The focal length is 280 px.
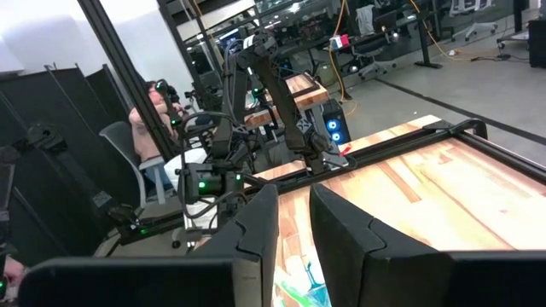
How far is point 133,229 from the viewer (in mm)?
841

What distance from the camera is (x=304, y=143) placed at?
72.2 centimetres

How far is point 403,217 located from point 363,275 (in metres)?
0.535

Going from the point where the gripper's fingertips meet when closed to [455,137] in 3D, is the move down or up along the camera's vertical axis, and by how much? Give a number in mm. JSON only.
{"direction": "up", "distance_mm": 55}

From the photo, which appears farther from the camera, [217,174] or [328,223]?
[217,174]

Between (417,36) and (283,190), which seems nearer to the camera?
(283,190)

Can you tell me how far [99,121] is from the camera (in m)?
3.065

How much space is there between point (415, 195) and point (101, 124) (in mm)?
3356

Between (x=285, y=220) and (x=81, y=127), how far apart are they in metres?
2.951

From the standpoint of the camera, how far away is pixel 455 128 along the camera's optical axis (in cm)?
70.2

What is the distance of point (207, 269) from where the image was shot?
0.035m

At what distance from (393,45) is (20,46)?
5002mm

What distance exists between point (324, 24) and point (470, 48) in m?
2.099

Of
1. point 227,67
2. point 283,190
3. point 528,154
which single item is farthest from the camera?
point 528,154

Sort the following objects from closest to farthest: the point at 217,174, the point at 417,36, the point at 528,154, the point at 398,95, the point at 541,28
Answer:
1. the point at 217,174
2. the point at 528,154
3. the point at 541,28
4. the point at 398,95
5. the point at 417,36

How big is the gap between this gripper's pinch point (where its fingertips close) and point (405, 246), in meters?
0.052

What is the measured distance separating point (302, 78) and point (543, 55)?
233.5 cm

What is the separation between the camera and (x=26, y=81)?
2437mm

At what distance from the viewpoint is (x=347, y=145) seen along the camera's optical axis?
34.40 inches

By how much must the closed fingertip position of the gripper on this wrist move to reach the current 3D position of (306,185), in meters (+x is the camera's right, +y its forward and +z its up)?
(0.087, 0.655, -0.074)

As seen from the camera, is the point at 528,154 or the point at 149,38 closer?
the point at 528,154

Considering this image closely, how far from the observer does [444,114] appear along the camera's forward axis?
2.530 metres

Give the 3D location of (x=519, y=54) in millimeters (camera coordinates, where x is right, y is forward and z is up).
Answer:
(2807, 3102, 1106)

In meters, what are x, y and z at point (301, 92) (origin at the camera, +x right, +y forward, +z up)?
(0.190, 1.745, 0.373)

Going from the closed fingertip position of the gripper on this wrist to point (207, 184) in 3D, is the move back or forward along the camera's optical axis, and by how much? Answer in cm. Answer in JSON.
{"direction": "forward", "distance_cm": 40.3}

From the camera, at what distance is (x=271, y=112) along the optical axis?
1.664 m

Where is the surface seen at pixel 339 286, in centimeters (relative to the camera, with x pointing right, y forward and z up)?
(2.0, 7.9, -3.9)
